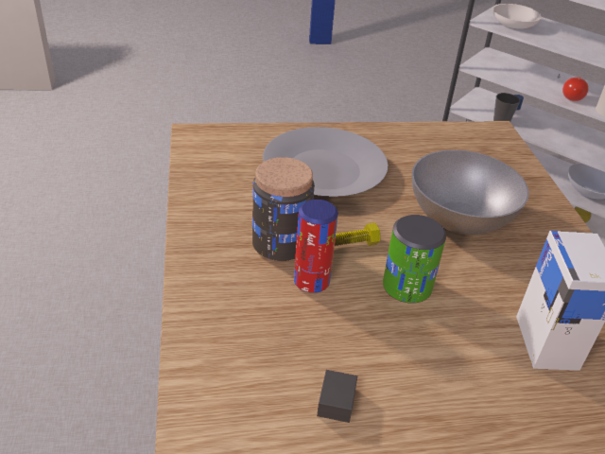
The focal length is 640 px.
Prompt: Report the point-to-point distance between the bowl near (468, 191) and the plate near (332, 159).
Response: About 26 centimeters, straight-line.

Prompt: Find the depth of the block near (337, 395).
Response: I'd estimate 75 centimeters.

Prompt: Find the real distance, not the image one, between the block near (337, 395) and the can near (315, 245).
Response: Estimated: 21 centimeters.

